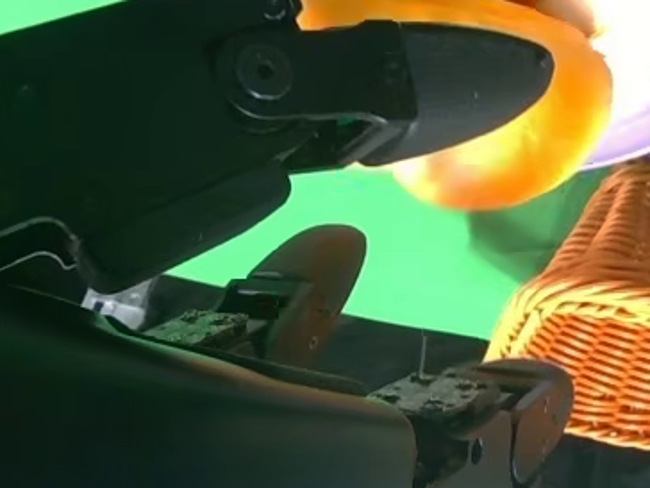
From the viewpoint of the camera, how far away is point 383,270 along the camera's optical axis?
1.385ft

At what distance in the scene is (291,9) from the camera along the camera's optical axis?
0.283ft

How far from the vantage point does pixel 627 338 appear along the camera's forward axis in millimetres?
352

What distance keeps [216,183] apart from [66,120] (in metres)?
0.016

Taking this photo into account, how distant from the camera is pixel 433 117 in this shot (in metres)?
0.093

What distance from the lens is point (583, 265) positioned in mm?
240

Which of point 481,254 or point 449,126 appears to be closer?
point 449,126

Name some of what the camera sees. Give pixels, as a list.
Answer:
- bread (547, 134)

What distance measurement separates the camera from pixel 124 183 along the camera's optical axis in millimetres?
75

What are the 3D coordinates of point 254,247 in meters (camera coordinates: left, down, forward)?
(0.040, 0.002, 0.423)

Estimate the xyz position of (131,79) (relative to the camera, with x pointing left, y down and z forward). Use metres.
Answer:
(0.020, -0.017, 0.077)

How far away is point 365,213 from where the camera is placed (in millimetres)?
365

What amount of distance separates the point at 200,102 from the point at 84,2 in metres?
0.222

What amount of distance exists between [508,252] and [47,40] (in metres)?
0.313

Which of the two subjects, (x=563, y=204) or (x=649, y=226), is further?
(x=563, y=204)

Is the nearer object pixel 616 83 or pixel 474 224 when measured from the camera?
pixel 616 83

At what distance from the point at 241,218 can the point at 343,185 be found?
0.265 m

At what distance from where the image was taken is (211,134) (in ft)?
0.263
